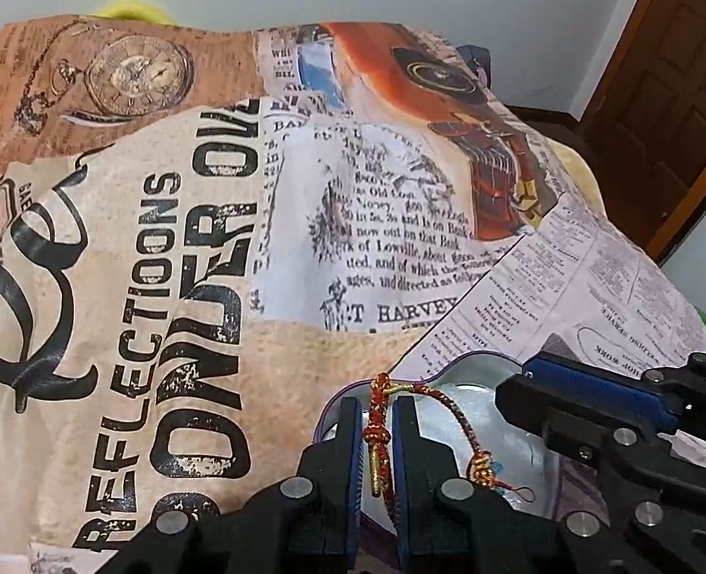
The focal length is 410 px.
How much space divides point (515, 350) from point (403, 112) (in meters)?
0.359

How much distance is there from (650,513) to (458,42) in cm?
166.9

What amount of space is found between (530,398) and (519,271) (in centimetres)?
14.8

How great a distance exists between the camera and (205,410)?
5.63 inches

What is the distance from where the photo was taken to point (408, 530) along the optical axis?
67 millimetres

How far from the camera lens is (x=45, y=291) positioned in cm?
16.7

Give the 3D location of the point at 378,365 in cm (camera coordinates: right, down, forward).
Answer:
(1.2, 3.9, 19.8)

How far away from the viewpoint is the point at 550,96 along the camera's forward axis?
67.46 inches

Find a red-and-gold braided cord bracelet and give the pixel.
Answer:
(380, 444)

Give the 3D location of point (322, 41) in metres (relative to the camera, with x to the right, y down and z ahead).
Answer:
(-0.055, -0.390, 0.559)

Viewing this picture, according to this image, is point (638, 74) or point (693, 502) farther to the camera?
point (638, 74)

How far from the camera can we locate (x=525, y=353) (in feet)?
0.680

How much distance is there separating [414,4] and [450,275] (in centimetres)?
136.0

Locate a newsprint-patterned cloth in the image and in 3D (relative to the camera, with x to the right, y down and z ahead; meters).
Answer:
[262, 253], at (-0.045, -0.017, 0.196)

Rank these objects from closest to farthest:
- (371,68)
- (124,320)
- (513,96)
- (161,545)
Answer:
(161,545) → (124,320) → (371,68) → (513,96)

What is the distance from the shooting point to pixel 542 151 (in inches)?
15.19

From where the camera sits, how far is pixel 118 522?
10.3cm

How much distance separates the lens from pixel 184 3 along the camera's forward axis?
90.5 cm

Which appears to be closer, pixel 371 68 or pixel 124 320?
pixel 124 320
